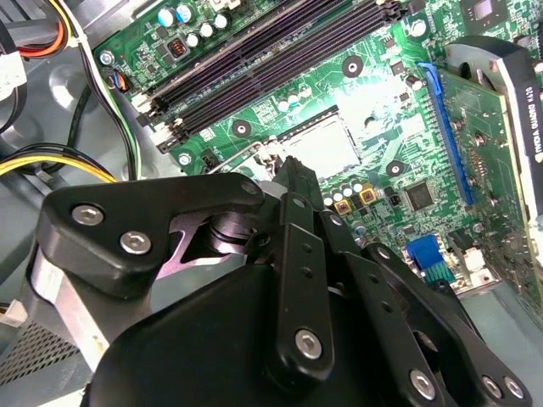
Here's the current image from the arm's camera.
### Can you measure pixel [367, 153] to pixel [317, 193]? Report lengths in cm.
roughly 8.8 cm

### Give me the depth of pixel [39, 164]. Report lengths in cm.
Roughly 23.2 cm.

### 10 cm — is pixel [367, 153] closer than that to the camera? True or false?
false

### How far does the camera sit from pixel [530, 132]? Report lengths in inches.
5.5 in or so.

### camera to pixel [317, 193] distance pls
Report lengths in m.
0.149 m, roughly.

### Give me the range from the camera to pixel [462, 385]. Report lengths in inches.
Roughly 3.3 in.

